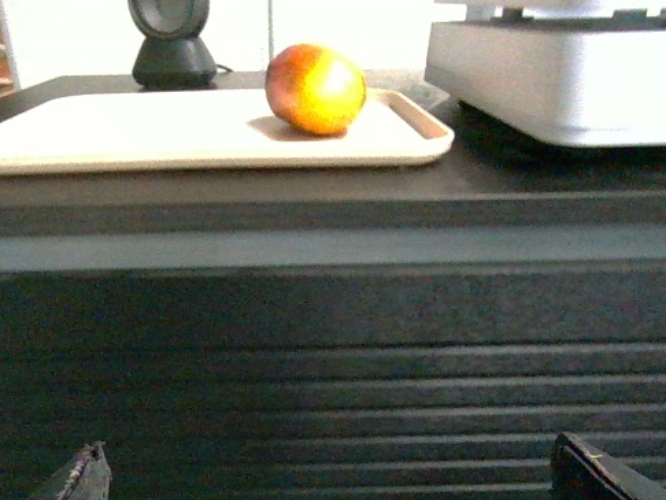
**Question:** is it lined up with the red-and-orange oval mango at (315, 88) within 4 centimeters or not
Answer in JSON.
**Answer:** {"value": true}

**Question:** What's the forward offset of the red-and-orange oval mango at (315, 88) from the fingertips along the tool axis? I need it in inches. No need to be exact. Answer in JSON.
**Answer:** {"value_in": 12}

